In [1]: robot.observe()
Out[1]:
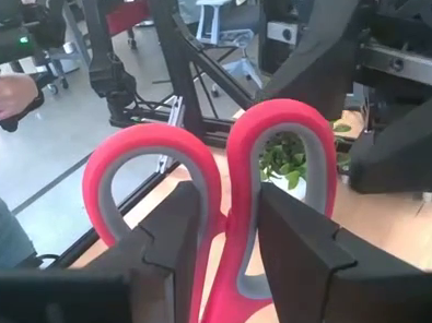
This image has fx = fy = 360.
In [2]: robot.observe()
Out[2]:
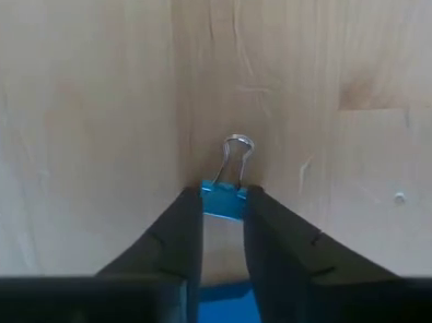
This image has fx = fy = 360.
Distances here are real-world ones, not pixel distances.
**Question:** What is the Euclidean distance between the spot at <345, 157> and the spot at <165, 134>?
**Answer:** Approx. 5 cm.

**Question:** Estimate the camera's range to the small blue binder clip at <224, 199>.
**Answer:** Approx. 11 cm.

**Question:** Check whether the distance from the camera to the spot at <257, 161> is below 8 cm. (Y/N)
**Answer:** N.

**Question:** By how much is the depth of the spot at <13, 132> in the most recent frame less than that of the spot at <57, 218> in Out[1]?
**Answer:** 211 cm.

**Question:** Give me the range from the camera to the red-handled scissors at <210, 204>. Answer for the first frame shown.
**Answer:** Approx. 10 cm.

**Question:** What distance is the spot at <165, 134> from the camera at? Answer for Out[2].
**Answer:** Approx. 10 cm.

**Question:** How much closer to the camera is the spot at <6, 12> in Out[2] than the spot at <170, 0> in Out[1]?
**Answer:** 50 cm.

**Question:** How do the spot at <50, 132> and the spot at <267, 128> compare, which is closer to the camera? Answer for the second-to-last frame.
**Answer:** The spot at <267, 128>.

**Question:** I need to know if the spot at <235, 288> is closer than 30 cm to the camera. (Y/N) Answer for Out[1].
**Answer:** Y.

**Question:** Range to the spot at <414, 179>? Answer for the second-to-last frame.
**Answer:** Approx. 11 cm.

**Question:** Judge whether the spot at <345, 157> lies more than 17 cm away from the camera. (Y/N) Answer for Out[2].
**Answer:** N.

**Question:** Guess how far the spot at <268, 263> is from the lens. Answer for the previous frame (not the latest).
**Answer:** Approx. 9 cm.

